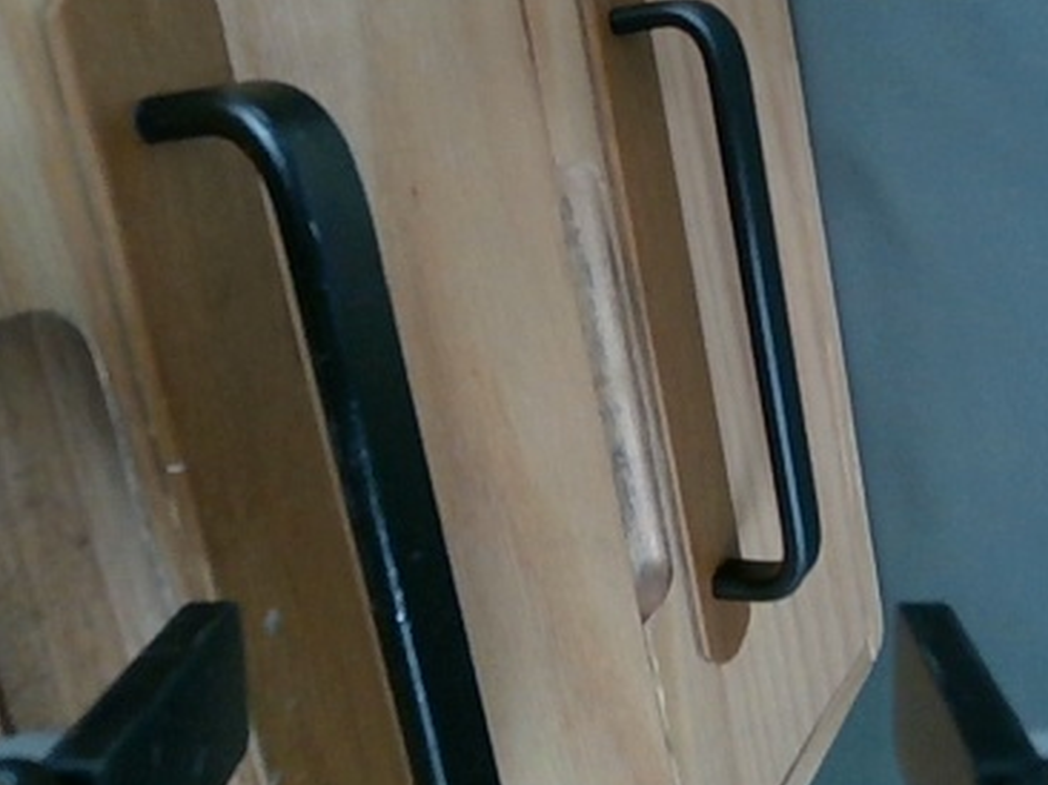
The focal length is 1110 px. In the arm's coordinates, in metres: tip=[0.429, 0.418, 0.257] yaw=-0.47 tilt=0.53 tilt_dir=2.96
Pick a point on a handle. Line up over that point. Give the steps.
Handle: at (743, 580)
Where the gripper would land: (988, 199)
Error right in the image ≈ -0.033 m
Error up in the image ≈ -0.084 m
Image right, in the arm's axes = (cos(yaw), sin(yaw)) = (cos(-0.47), sin(-0.47)) = (0.892, -0.453)
Image up, in the arm's axes = (-sin(yaw), cos(yaw)) = (0.453, 0.892)
Move = error right × image right + error up × image up = -0.033 × (0.892, -0.453) + (-0.084) × (0.453, 0.892) = (-0.067, -0.060) m
Goal = tip + move = (0.429, 0.418) + (-0.067, -0.060) = (0.362, 0.358) m
Length of the move = √((-0.067)² + (-0.060)²) = 0.090 m
Lined up to begin with (within 0.02 m)? 0.090 ≥ 0.02, so no
